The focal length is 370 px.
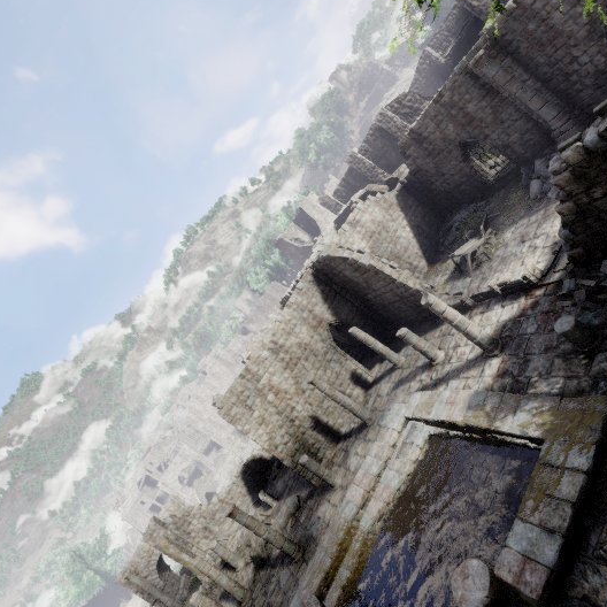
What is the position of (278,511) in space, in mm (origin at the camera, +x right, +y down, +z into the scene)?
(-1534, 12629, 22689)

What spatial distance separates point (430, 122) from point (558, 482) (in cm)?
1944

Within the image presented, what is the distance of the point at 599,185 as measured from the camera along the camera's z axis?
9.75 m

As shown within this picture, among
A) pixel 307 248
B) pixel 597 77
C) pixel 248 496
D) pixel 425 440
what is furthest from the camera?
pixel 307 248

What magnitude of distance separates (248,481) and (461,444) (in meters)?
20.4

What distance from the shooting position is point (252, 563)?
2145 centimetres

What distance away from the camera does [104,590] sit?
212 feet

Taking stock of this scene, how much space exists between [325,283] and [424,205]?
9992 mm

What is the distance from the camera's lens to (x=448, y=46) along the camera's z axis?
35301 millimetres

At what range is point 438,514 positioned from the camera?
11.9 metres

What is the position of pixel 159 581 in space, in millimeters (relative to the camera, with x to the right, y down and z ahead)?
(-13122, 25150, 33445)

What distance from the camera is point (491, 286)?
50.5 ft

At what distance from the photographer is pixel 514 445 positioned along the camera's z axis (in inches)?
436

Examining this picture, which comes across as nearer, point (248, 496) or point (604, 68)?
point (604, 68)

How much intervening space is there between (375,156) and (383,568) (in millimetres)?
31208

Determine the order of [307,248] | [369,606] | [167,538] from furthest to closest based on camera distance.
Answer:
[307,248], [167,538], [369,606]

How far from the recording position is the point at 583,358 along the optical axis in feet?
34.6

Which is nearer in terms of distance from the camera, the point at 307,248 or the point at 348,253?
the point at 348,253

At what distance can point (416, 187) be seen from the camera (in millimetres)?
26283

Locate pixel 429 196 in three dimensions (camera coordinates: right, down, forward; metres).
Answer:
(8.87, -7.63, 26.24)

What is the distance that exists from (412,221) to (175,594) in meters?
38.4

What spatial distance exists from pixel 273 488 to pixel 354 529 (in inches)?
502

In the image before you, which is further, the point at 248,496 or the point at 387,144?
the point at 387,144
